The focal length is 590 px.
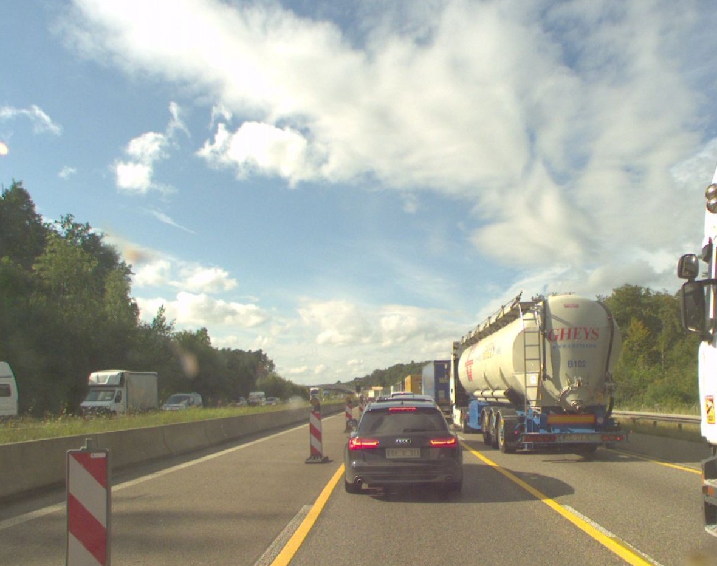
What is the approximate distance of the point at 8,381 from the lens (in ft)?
68.6

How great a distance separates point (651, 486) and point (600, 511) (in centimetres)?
235

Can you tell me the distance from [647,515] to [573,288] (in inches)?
273

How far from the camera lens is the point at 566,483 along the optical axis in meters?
9.38

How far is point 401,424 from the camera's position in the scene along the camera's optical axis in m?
8.50

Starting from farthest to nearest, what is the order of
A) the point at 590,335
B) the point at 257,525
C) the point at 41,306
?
1. the point at 41,306
2. the point at 590,335
3. the point at 257,525

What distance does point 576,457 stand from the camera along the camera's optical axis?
43.0 ft

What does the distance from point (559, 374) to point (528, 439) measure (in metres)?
1.58

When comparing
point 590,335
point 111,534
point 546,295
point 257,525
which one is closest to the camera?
point 111,534

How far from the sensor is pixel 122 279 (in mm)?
60761

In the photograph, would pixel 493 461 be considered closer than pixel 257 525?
No

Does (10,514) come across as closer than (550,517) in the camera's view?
No

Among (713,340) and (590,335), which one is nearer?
(713,340)

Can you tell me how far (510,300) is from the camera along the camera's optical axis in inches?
553

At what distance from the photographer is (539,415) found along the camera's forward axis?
12.7 meters

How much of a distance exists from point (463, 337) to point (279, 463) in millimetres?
11714

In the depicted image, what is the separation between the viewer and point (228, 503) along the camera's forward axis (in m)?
8.17

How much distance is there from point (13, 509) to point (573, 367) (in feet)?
34.6

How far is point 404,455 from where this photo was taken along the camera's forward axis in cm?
833

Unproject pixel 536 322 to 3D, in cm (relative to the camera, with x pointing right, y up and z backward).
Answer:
(399, -89, -1296)

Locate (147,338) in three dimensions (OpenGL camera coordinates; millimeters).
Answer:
(-22931, -6302, -65988)

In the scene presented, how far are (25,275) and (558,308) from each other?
49.4m

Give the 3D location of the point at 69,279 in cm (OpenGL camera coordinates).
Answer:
(-2405, -3, -5172)
